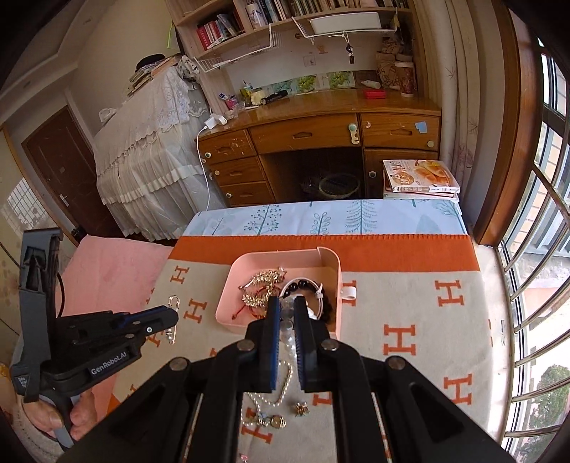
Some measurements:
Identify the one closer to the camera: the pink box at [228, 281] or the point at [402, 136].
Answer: the pink box at [228, 281]
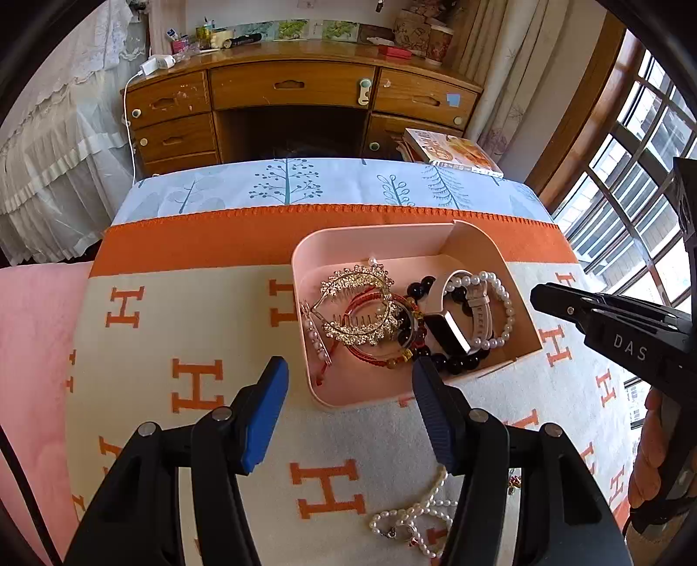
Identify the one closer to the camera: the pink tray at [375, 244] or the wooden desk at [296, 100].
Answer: the pink tray
